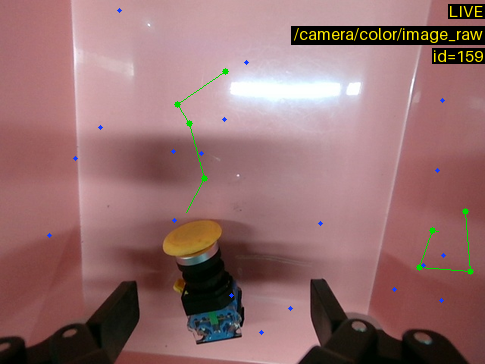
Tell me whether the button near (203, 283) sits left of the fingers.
Yes

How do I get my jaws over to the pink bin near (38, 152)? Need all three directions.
Left by 10.9 cm; up by 7.7 cm; forward by 1.6 cm

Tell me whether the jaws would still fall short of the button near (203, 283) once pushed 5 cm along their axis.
No

